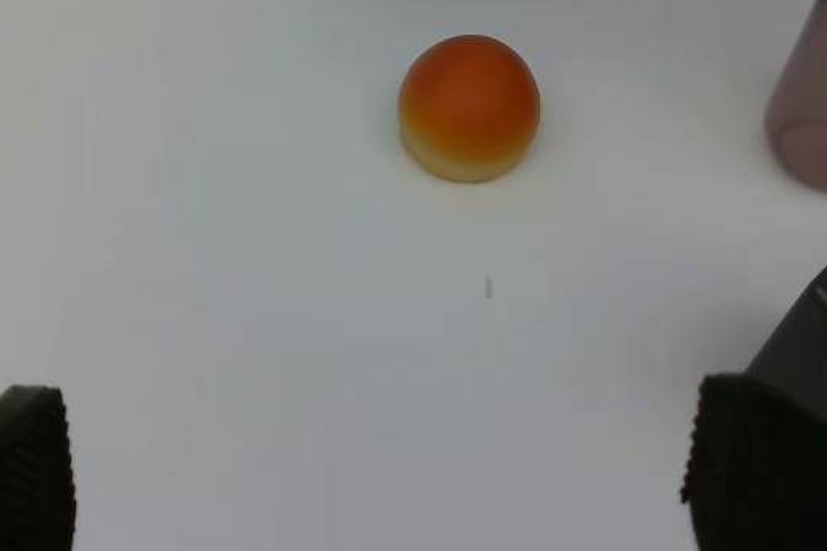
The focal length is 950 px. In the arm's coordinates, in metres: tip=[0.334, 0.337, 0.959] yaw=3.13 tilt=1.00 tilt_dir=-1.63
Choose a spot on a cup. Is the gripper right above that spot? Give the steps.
Cup: pixel (808, 108)
Going straight down, the gripper lands: below the picture
Error right in the picture ≈ 0.211 m
Error up in the picture ≈ 0.214 m
Picture right, in the arm's axes = (cos(yaw), sin(yaw)) = (cos(3.13), sin(3.13)) = (-1.000, 0.012)
Picture up, in the arm's axes = (-sin(yaw), cos(yaw)) = (-0.012, -1.000)
Move = error right · picture right + error up · picture up = 0.211 · (-1.000, 0.012) + 0.214 · (-0.012, -1.000) = (-0.214, -0.211) m
Goal = tip + move = (0.334, 0.337) + (-0.214, -0.211) = (0.120, 0.126) m
Distance to move = √((-0.214)² + (-0.211)²) = 0.301 m
Lined up (within 0.02 m)? 0.301 ≥ 0.02, so no
